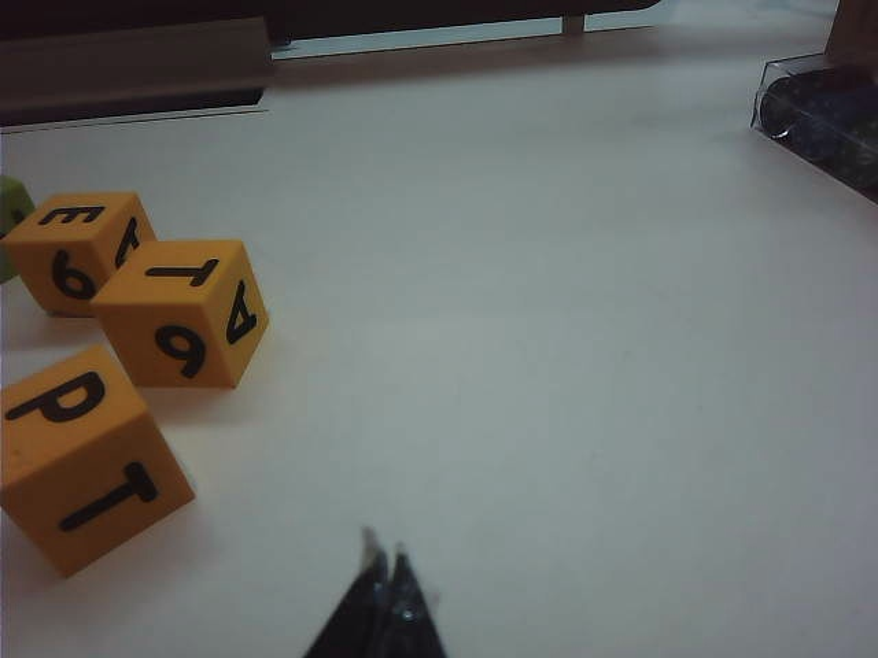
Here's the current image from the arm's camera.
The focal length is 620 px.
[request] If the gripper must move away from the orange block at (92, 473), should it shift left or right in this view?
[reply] right
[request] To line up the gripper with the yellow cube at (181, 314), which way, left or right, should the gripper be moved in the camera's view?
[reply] left
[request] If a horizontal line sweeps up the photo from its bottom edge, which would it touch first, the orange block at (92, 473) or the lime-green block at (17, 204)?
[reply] the orange block
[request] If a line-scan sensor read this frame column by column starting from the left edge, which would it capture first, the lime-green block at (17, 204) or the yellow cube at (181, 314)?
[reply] the lime-green block
